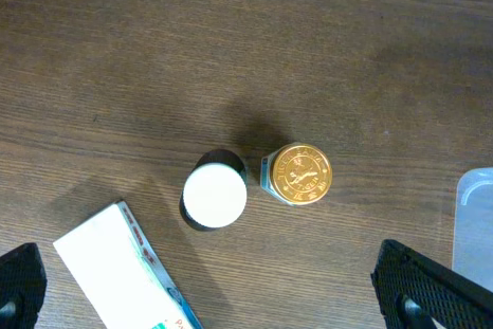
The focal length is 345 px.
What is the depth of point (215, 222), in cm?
16.5
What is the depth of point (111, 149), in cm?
27.2
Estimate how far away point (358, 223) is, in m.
0.268
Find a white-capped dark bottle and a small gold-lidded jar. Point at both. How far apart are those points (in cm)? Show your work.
White-capped dark bottle: pixel (214, 195), depth ~ 16.2 cm
Small gold-lidded jar: pixel (296, 172), depth ~ 22.0 cm
Gap in the image plane ~ 5.3 cm
Depth gap = 22.0 - 16.2 = 5.8 cm
Distance = sqrt(gap in the image plane**2 + depth gap**2) = sqrt(5.3**2 + 5.8**2) = 7.9 cm
